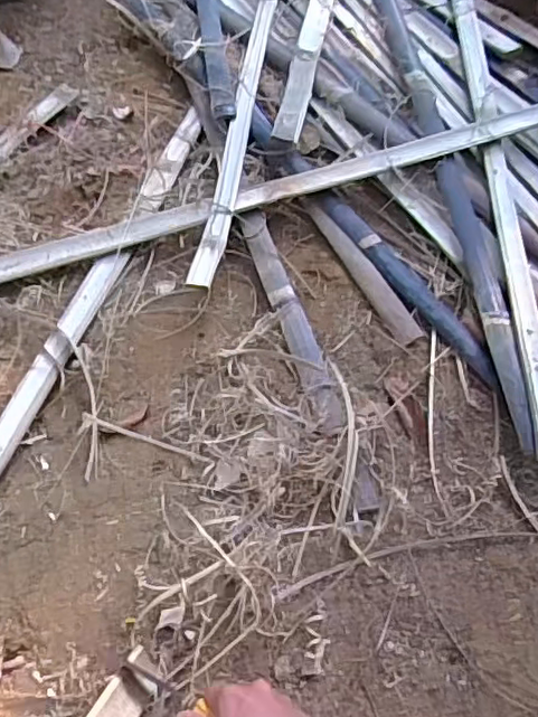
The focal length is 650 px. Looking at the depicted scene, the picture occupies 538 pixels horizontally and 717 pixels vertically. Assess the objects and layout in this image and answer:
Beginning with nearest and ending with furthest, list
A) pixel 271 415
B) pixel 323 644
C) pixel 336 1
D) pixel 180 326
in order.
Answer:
pixel 323 644
pixel 271 415
pixel 180 326
pixel 336 1

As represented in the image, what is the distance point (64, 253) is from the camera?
807 mm

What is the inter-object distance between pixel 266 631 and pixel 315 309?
37.4cm

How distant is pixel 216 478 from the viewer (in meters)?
0.661

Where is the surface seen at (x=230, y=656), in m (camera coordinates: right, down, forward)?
(-0.034, 0.269, 0.579)

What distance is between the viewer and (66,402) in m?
0.714

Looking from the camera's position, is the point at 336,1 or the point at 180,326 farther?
the point at 336,1

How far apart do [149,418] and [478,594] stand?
37.9 centimetres

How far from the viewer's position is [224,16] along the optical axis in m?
1.026

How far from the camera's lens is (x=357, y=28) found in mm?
1025

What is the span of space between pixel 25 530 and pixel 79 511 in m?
0.054

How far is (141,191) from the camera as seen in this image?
2.836 ft

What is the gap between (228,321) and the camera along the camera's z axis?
0.782 meters

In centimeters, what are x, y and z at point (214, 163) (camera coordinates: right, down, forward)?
(-7.3, -26.0, 88.5)

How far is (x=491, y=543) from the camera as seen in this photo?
2.118 ft

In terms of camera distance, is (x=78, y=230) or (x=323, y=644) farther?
(x=78, y=230)

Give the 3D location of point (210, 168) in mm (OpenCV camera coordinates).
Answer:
(-78, -255, 890)

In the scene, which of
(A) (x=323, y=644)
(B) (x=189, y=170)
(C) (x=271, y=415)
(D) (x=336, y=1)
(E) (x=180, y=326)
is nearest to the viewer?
(A) (x=323, y=644)

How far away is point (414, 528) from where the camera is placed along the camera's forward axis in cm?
65.0

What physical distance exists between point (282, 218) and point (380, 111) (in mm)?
224

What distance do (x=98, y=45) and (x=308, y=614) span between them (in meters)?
0.910

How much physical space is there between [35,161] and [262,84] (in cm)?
34.2

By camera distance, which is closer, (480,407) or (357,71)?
(480,407)
